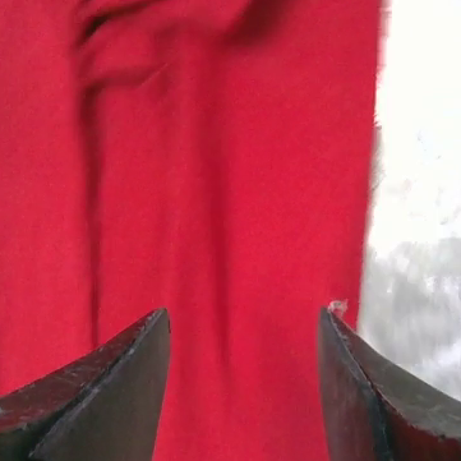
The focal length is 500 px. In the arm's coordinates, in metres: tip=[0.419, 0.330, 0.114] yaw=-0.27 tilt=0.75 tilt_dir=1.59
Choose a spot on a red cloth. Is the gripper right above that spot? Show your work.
Red cloth: at (151, 120)
Spot straight below the gripper: (302, 265)
Gap right in the picture ≈ -0.076 m
Gap up in the picture ≈ 0.069 m
Picture right, in the arm's axes = (cos(yaw), sin(yaw)) = (cos(-0.27), sin(-0.27)) = (0.964, -0.267)
Picture up, in the arm's axes = (-sin(yaw), cos(yaw)) = (0.267, 0.964)
Move = gap right × picture right + gap up × picture up = -0.076 × (0.964, -0.267) + 0.069 × (0.267, 0.964) = (-0.055, 0.087) m
Target = tip + move = (0.419, 0.330) + (-0.055, 0.087) = (0.364, 0.417) m
Distance to move = √((-0.055)² + 0.087²) = 0.103 m
Lined up (within 0.02 m)? 0.103 ≥ 0.02, so no
